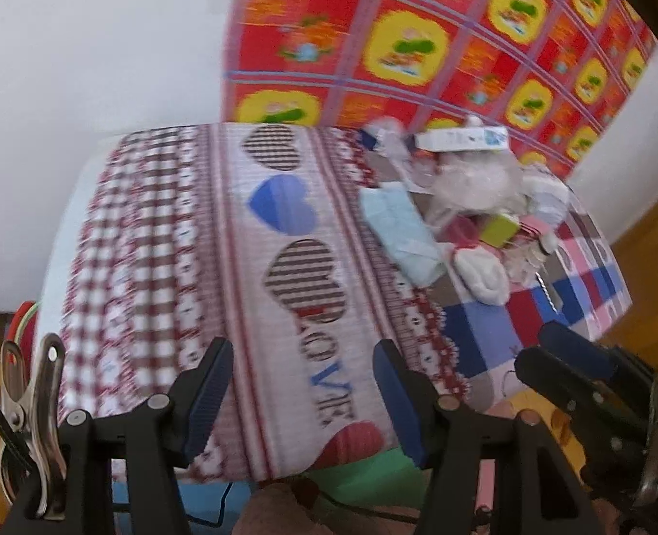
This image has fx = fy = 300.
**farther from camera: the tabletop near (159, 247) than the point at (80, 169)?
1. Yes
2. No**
2

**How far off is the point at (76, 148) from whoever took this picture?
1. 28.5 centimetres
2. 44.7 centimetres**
1

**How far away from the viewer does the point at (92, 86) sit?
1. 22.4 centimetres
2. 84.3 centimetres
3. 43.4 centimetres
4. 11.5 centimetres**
1

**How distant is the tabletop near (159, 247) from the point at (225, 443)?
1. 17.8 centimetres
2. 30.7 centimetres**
1

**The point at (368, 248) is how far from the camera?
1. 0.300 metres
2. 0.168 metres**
1

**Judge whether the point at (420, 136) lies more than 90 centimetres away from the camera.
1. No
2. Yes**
1

